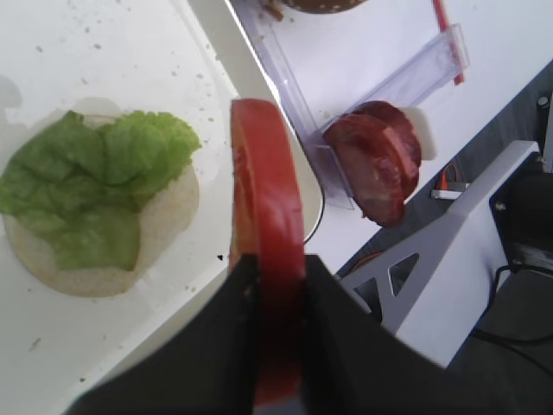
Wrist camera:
closer one (the patties @ (x=371, y=165), the tomato slice @ (x=266, y=269)): the tomato slice
point (x=425, y=213) distance from the tomato slice @ (x=266, y=269): 59 in
the lettuce @ (x=91, y=185) distance from lens: 7 in
the lettuce @ (x=91, y=185) / the patties @ (x=371, y=165) distance: 6 in
real distance point (x=251, y=379) to point (x=3, y=380): 7 in
